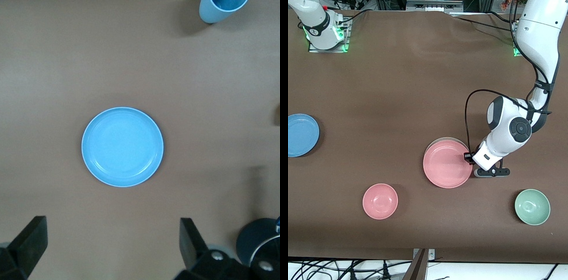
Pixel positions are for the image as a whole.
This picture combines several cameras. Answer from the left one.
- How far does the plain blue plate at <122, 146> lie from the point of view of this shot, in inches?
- 22.0 inches
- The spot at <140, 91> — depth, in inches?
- 21.5 inches
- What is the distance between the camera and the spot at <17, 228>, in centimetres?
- 59.3 centimetres
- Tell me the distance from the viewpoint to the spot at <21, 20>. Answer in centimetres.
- 50.7 centimetres
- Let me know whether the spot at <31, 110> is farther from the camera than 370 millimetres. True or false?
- true
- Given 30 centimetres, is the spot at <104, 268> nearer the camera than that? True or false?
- false
